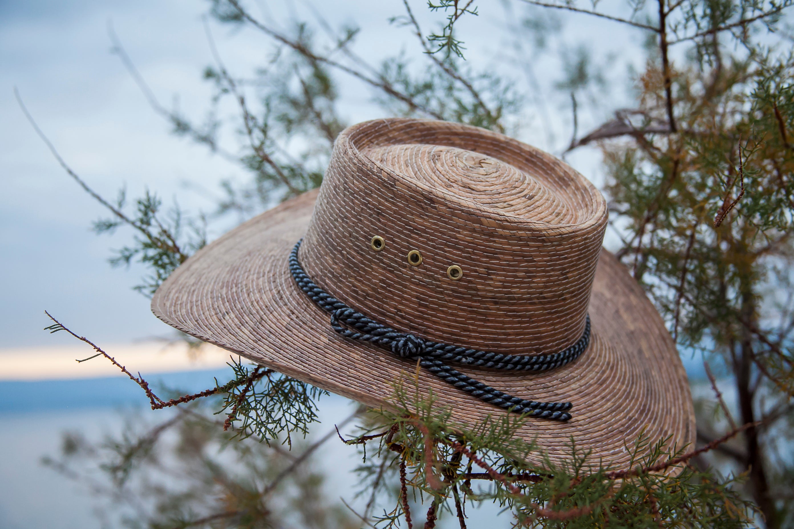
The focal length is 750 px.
Question: Is the width of the hat crown at (457,226) above 8 cm? Answer yes or no.
Answer: yes

Question: Looking at this picture, how long is the hat band at (444,351), in cm? Number only.
Answer: 19

Question: Need depth of the hat crown at (457,226) from the camera. Give it in cm. Number only.
Answer: 45

